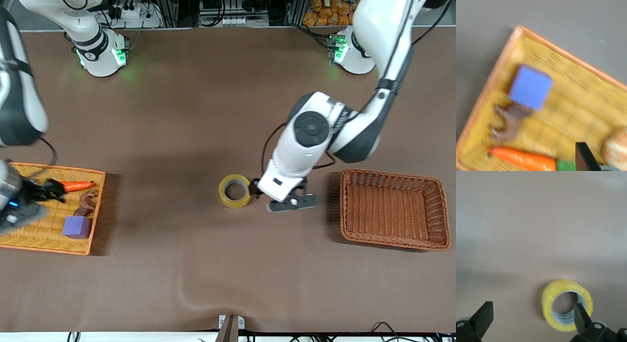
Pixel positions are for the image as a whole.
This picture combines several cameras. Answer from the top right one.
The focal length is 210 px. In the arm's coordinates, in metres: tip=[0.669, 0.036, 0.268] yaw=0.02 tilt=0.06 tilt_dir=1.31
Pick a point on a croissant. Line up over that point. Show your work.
Croissant: at (624, 149)
Going straight down, the gripper lands at: (520, 98)
Gap right in the picture ~ 0.199 m
Gap up in the picture ~ -0.112 m
Picture right, in the arm's axes = (cos(yaw), sin(yaw)) = (cos(0.02), sin(0.02)) = (1.000, 0.020)
Picture up, in the arm's axes = (-sin(yaw), cos(yaw)) = (-0.020, 1.000)
Move = gap right * picture right + gap up * picture up = 0.199 * (1.000, 0.020) + (-0.112) * (-0.020, 1.000) = (0.201, -0.108) m
Goal = tip + move = (0.669, 0.036) + (0.201, -0.108) = (0.870, -0.072) m
Distance to move = sqrt(0.201**2 + (-0.108)**2) = 0.228 m
Lined up before moving (within 0.02 m)? 0.228 >= 0.02, so no
